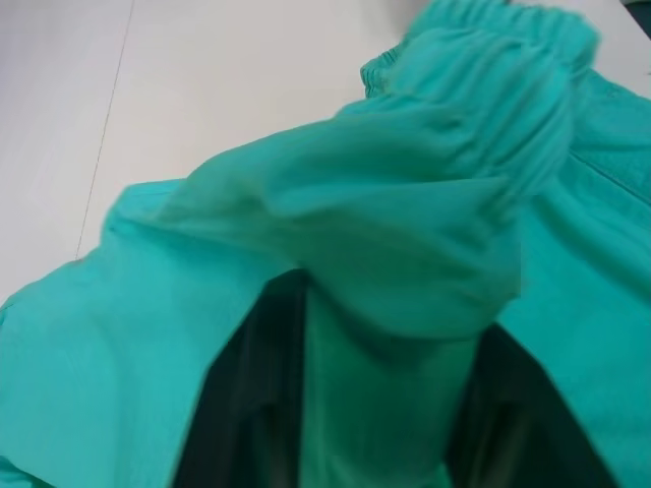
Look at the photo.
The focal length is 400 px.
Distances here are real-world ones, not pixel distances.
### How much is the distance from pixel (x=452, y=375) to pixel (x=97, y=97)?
About 41.8 centimetres

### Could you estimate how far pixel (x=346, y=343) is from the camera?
About 7.2 centimetres

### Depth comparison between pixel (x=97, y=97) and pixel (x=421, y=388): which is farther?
Pixel (x=97, y=97)

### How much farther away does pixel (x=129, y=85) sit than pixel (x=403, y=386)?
About 29.4 centimetres

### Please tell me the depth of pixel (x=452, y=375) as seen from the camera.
About 6.4 centimetres

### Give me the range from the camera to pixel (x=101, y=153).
About 32.9 centimetres

